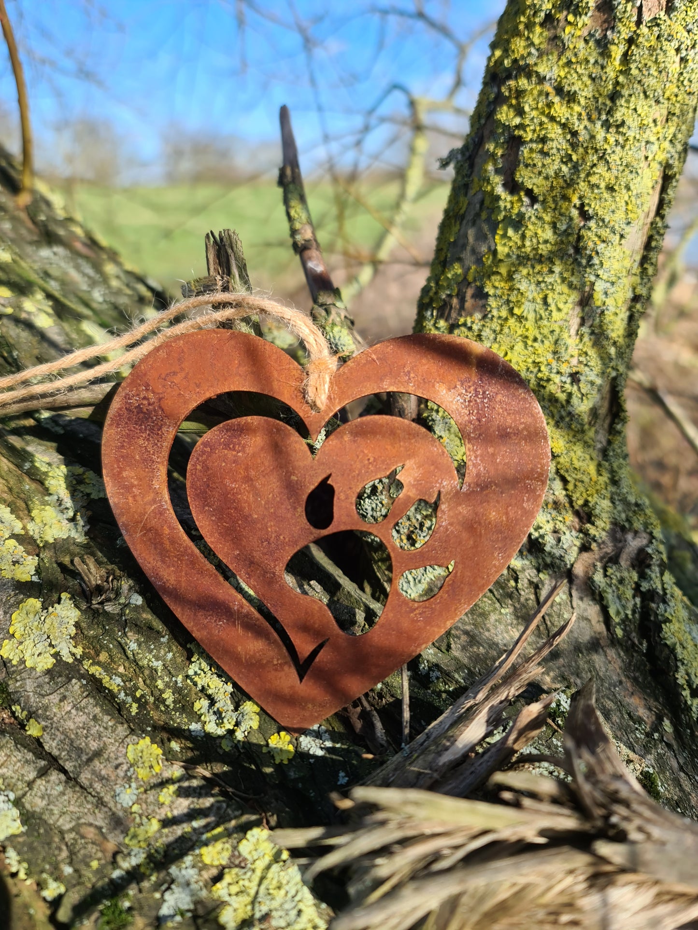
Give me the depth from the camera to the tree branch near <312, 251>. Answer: It's about 23.2 cm away.
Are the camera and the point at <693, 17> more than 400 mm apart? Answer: no
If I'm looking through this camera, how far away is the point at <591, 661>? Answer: Maybe 19.8 cm.
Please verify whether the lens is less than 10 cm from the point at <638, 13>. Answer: no
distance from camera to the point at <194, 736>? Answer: Somewhere near 16.6 cm.
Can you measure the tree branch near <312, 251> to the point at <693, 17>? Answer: Just about 10.8 cm.
